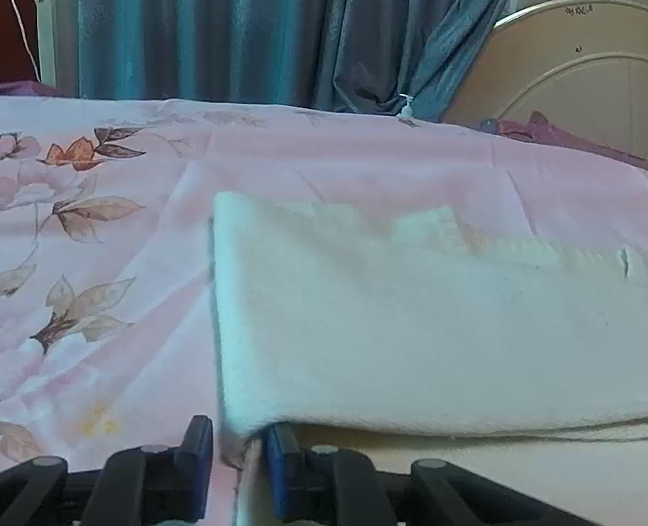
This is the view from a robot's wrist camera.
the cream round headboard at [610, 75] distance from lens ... 152 cm.
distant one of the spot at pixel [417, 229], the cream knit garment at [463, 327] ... The spot at pixel [417, 229].
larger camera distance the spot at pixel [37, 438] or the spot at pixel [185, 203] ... The spot at pixel [185, 203].
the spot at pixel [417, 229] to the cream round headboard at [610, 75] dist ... 175 cm.
